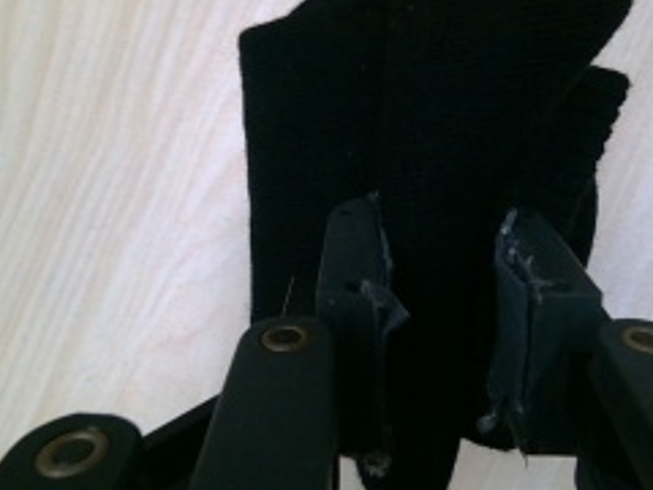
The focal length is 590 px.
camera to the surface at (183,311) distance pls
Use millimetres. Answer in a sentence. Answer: The depth of the surface at (183,311) is 227 mm.
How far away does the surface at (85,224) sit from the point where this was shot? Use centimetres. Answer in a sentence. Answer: Relative to the camera, the surface at (85,224) sits at a depth of 23.9 cm.
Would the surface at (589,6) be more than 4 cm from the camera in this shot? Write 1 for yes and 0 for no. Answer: 1
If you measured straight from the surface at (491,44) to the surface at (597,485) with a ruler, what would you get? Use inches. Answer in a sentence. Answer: The straight-line distance between the surface at (491,44) and the surface at (597,485) is 2.4 in.
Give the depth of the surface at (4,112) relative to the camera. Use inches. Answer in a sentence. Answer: In this image, the depth of the surface at (4,112) is roughly 9.9 in.
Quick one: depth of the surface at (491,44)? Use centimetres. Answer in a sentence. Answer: The surface at (491,44) lies at roughly 8.0 cm from the camera.
